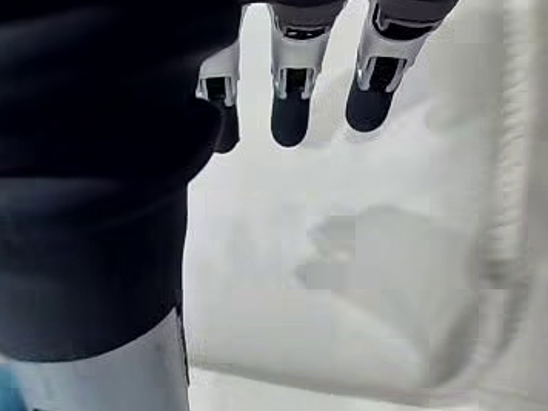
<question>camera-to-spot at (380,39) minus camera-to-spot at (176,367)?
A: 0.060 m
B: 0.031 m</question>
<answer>A</answer>
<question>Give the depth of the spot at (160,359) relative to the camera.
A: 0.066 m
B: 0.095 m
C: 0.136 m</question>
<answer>A</answer>
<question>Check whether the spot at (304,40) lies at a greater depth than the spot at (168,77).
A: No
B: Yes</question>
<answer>B</answer>
